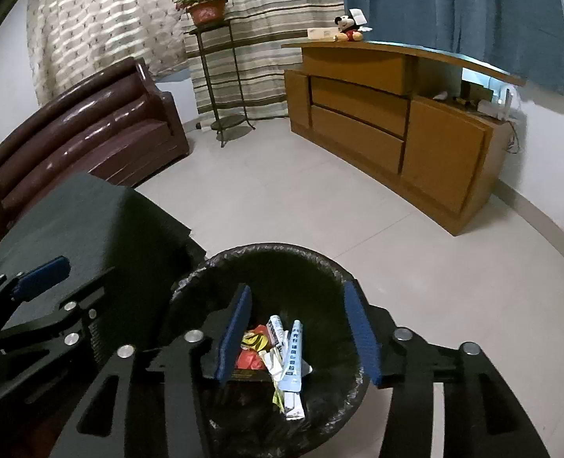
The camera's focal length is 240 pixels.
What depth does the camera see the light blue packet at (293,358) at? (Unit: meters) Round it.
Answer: Approx. 0.24 m.
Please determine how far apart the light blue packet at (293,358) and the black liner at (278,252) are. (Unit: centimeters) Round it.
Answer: Approx. 13 cm.
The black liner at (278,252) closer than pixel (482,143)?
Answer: Yes.
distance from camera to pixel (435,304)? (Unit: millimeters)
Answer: Approx. 644 mm.
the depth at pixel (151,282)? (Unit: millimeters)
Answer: Approx. 245 mm.
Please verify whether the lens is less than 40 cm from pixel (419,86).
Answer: No.
